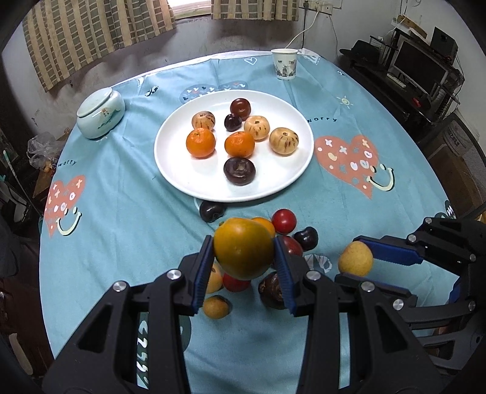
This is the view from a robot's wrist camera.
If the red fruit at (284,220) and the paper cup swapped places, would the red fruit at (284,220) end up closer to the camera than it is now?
no
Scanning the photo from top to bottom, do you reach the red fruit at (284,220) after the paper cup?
yes
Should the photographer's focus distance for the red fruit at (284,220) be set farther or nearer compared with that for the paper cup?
nearer
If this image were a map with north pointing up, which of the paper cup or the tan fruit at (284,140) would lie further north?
the paper cup
